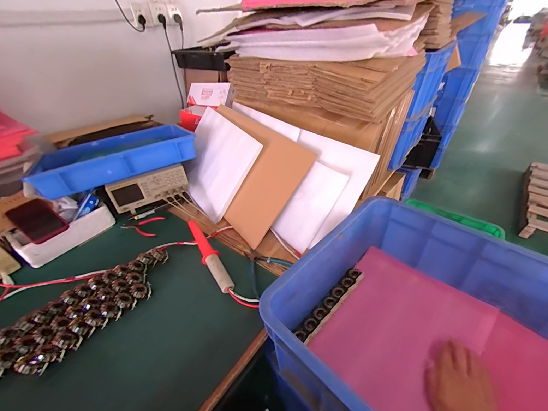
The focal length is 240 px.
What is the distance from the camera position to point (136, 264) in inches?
22.07

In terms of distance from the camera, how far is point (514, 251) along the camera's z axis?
43.4 cm

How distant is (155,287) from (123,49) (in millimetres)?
1049

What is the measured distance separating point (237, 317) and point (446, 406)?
0.38 m

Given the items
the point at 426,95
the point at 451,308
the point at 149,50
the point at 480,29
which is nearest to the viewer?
the point at 451,308

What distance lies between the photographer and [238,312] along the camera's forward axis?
488 mm

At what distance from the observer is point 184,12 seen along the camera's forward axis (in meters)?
1.17

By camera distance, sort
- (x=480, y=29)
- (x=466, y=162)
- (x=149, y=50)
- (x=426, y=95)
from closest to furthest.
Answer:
(x=426, y=95) < (x=149, y=50) < (x=480, y=29) < (x=466, y=162)

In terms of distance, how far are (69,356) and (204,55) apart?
1.13 meters

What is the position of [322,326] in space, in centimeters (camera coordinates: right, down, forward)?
(10.8, 26.6, 52.3)

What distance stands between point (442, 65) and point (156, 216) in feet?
3.33

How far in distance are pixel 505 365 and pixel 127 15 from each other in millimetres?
1567

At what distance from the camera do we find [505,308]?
48.2 centimetres

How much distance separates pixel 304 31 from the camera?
0.49 meters

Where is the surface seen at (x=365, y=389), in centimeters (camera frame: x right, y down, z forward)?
(16.9, 34.0, 44.0)

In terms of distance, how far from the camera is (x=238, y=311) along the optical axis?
48.9 centimetres

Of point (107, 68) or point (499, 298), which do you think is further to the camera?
point (107, 68)

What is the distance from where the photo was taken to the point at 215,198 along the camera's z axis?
712mm

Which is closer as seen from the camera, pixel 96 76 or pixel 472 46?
pixel 96 76

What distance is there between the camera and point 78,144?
0.76 m

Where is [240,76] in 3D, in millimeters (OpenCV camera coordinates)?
(-102, -390, 716)

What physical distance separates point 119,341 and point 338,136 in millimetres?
672

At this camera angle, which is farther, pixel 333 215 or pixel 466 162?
pixel 466 162
